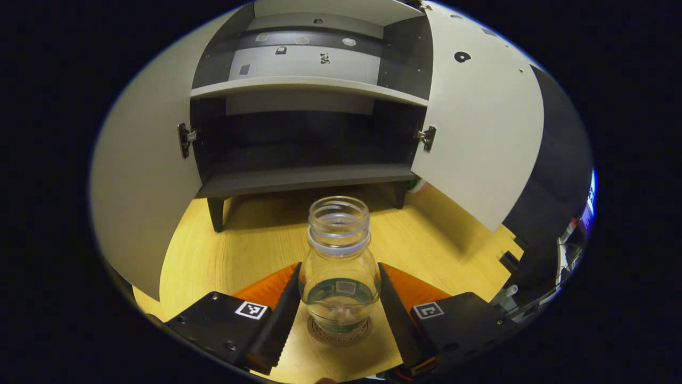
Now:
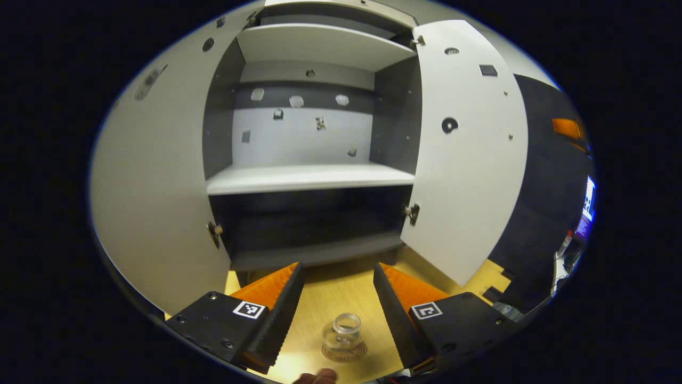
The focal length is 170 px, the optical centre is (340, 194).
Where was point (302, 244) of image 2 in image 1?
[292, 166]
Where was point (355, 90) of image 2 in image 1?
[363, 36]
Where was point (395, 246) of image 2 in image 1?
[404, 177]
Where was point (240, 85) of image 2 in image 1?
[246, 32]
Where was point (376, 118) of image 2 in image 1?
[384, 60]
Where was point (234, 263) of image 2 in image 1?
[206, 185]
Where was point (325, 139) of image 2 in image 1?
[328, 71]
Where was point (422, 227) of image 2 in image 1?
[438, 155]
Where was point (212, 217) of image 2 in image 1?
[188, 120]
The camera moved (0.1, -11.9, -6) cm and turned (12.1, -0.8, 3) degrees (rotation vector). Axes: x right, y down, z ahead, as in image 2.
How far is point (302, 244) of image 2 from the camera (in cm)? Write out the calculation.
In image 1: (292, 166)
Lens distortion: too large to triangulate
Estimated depth ≈ 37.2 cm
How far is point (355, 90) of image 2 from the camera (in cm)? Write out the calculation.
In image 1: (363, 36)
Lens distortion: too large to triangulate
Estimated depth ≈ 50.3 cm
